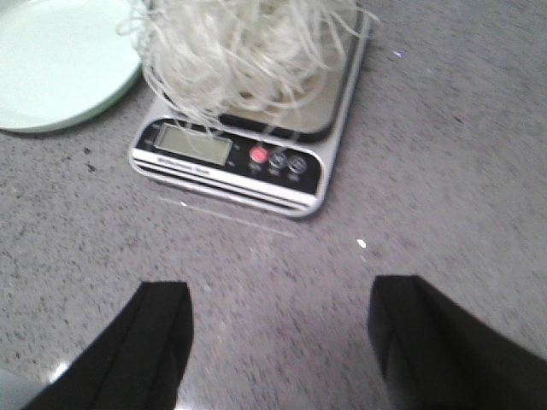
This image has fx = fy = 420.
the surface at (220,194) distance to camera ... 30.3 centimetres
the surface at (365,232) z-depth ... 30.5 centimetres
the surface at (430,238) camera range ... 30.2 centimetres
sensor-to-surface at (395,219) distance ... 30.9 centimetres
the surface at (87,293) depth value ... 29.2 centimetres
viewer distance to the surface at (506,158) ... 32.9 centimetres
spatial distance the surface at (228,14) to the surface at (506,158) ... 23.4 centimetres
camera range to the surface at (228,14) ... 27.7 centimetres
